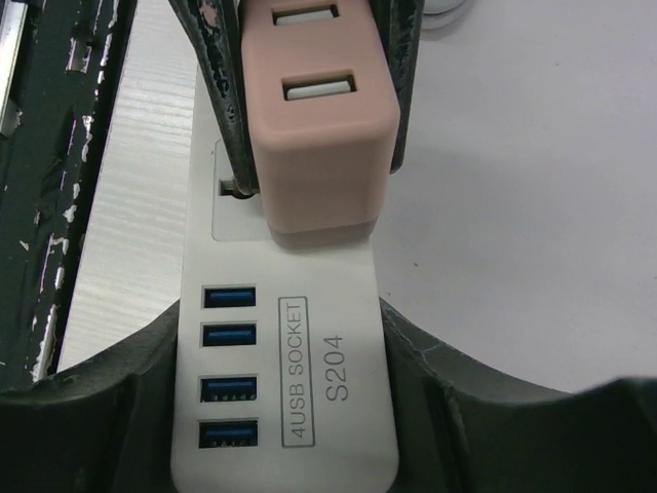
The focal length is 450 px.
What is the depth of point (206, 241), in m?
0.12
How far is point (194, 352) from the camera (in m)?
0.10
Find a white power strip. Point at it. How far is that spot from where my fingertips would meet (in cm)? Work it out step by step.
Where the fingertips would meet: pixel (282, 298), depth ≈ 15.0 cm
White power strip: pixel (284, 425), depth ≈ 9.7 cm
Forward = object depth − fingertip depth = 9.7 − 15.0 = -5.3 cm
Right of the fingertips ≈ 0.1 cm
Down from the fingertips ≈ 2.2 cm
Straight-line distance = √(forward² + right² + down²) = √((-5.3)² + 0.1² + 2.2²) = 5.7 cm
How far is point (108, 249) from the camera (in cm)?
23.2
